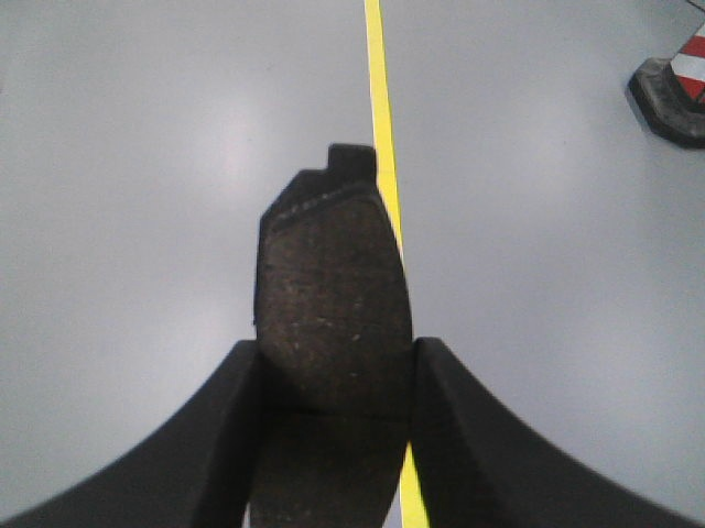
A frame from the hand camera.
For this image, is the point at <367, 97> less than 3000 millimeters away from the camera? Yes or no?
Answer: Yes
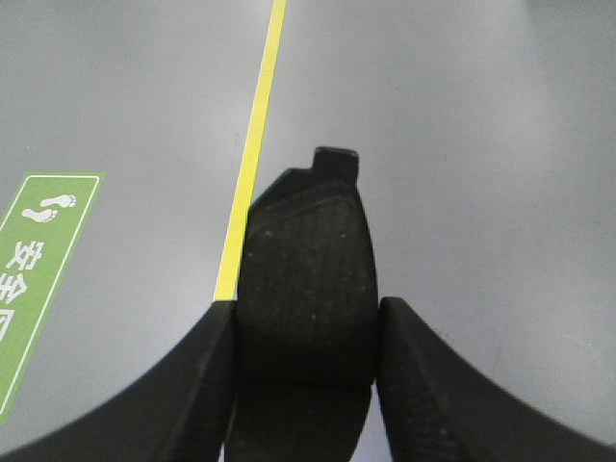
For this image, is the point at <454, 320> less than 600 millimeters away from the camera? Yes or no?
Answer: No
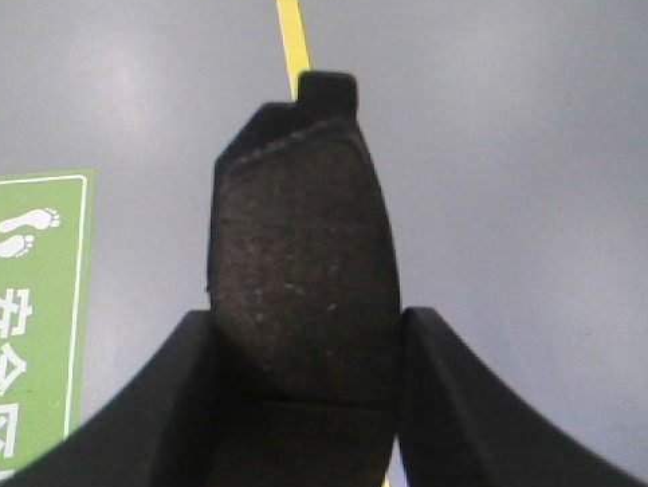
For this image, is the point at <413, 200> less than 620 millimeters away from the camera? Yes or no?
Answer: No
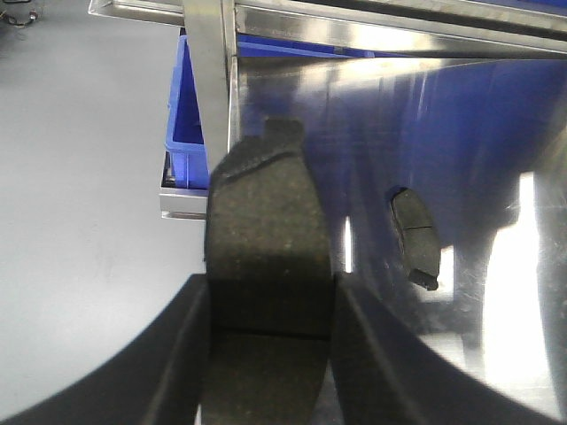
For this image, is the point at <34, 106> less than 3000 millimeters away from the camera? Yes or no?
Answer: Yes
